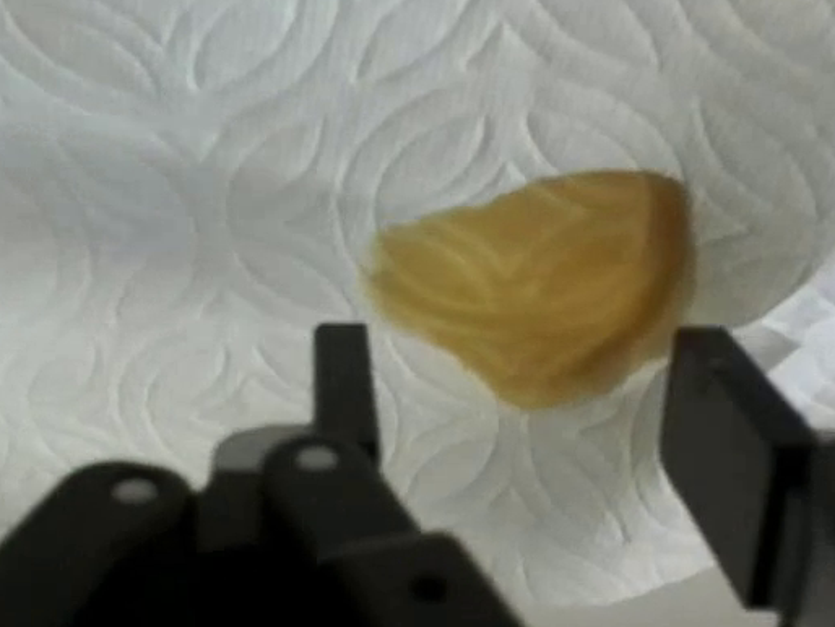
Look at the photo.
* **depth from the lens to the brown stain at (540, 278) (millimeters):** 213
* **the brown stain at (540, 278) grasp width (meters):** 0.05
